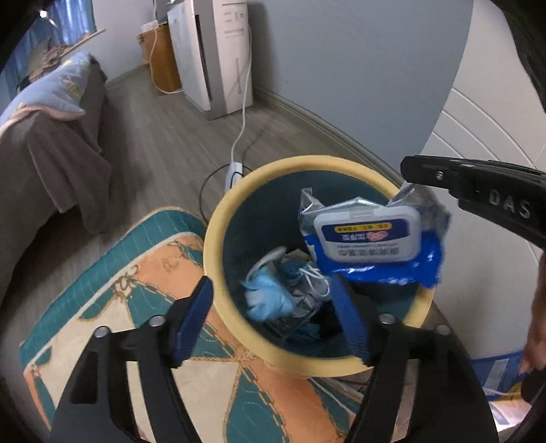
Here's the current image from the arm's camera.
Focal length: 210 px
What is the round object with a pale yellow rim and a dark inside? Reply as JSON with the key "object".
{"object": "trash bin"}
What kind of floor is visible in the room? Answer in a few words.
Grey wood-look flooring
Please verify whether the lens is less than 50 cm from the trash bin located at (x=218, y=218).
Yes
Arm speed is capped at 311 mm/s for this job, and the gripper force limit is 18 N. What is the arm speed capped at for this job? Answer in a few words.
311 mm/s
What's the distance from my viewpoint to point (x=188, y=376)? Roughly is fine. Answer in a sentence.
The distance from the camera to point (x=188, y=376) is 15 cm.
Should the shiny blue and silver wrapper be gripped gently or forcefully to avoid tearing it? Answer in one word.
Gently
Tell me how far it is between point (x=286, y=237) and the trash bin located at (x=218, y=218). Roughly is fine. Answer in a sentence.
Taking depth into account, point (x=286, y=237) and the trash bin located at (x=218, y=218) are 19 cm apart.
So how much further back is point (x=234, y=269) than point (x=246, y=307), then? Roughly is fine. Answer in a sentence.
Behind point (x=246, y=307), at a greater camera distance, sits point (x=234, y=269), by 3 cm.
